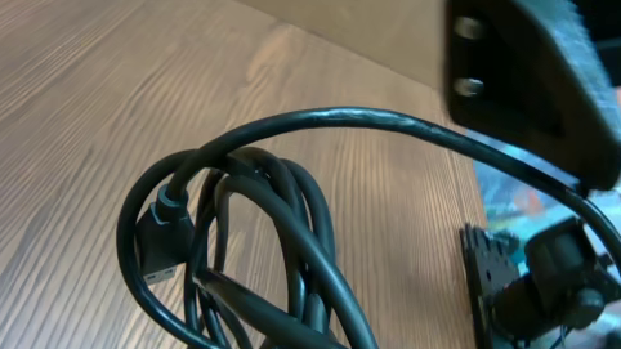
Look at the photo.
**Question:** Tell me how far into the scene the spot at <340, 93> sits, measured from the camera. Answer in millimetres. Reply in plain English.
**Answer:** The camera sees the spot at <340, 93> at a depth of 743 millimetres.

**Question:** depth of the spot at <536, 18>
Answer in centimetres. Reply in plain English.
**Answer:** In this image, the depth of the spot at <536, 18> is roughly 10.5 centimetres.

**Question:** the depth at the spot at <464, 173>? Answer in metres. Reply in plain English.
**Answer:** The camera sees the spot at <464, 173> at a depth of 0.722 metres.

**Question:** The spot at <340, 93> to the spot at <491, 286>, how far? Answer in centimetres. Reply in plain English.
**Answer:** As the crow flies, the spot at <340, 93> to the spot at <491, 286> is 40.2 centimetres.

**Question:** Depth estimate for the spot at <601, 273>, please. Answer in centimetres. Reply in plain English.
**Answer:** In camera coordinates, the spot at <601, 273> has a depth of 37.4 centimetres.

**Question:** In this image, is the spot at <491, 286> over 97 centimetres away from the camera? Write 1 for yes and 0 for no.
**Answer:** 0

